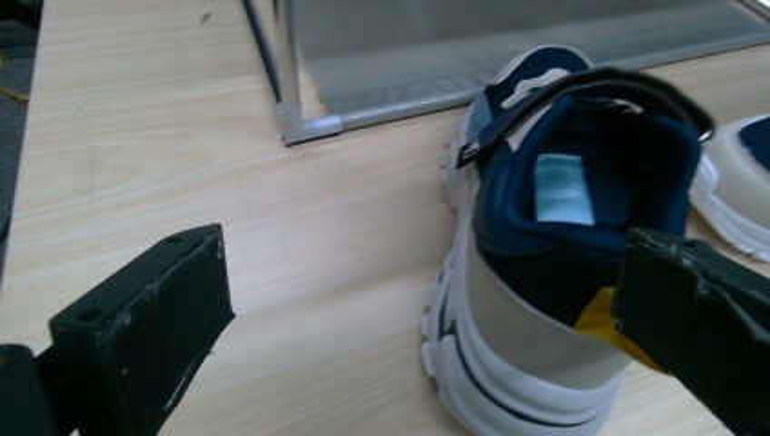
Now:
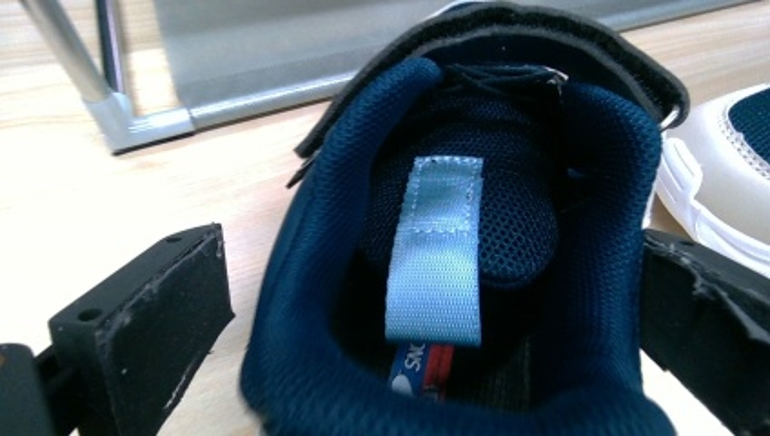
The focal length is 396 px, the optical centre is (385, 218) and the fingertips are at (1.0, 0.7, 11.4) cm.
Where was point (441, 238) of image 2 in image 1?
[565, 201]
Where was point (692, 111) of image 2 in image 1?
[716, 132]
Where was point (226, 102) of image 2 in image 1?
[366, 111]
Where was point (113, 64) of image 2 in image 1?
[277, 78]
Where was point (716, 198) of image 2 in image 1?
[727, 193]
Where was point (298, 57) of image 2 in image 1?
[409, 79]
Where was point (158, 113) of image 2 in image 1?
[321, 117]
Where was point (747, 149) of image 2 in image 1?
[751, 159]
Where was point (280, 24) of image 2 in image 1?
[392, 53]
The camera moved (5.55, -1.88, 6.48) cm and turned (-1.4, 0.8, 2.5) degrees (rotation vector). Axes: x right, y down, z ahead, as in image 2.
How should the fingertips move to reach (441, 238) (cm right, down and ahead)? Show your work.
In image 1: (565, 201)
Lens distortion: small
Without the rotation = (565, 201) rotated by (1.4, -0.8, -2.5) degrees = (558, 184)
Parallax in x = 558 - 441 = 117 px
Pixels from centre = 558 - 385 = 173 px
Depth = (focal length × move right - pixels from centre × move ahead) / parallax = (396 × 5.55 - 173 × 6.48) / 117 = (2197.8 - 1121.04) / 117 = 1076.76 / 117 = 9.2 cm
Right of the camera = (x - centre x) × depth / focal length = (441 - 385) × 9.2 / 396 = 1.3 cm
Down from the camera = (y - centre y) × depth / focal length = (238 - 218) × 9.2 / 396 = 0.5 cm
Offset = (right, down, depth) - fingertips = (1.3, 0.5, 9.2) - (1.0, 0.7, 11.4) = (0.3, -0.2, -2.2) cm
Between the fingers? yes
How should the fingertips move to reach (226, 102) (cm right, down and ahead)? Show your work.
In image 1: (366, 111)
Lens distortion: small
Without the rotation = (366, 111) rotated by (1.4, -0.8, -2.5) degrees = (355, 102)
Parallax in x = 355 - 226 = 129 px
Pixels from centre = 355 - 385 = -30 px
Depth = (focal length × move right - pixels from centre × move ahead) / parallax = (396 × 5.55 - (-30) × 6.48) / 129 = (2197.8 - (-194.4)) / 129 = 2392.2 / 129 = 18.5 cm
Right of the camera = (x - centre x) × depth / focal length = (226 - 385) × 18.5 / 396 = -7.4 cm
Down from the camera = (y - centre y) × depth / focal length = (102 - 218) × 18.5 / 396 = -5.4 cm
Offset = (right, down, depth) - fingertips = (-7.4, -5.4, 18.5) - (1.0, 0.7, 11.4) = (-8.4, -6.1, 7.1) cm
Between the fingers? no
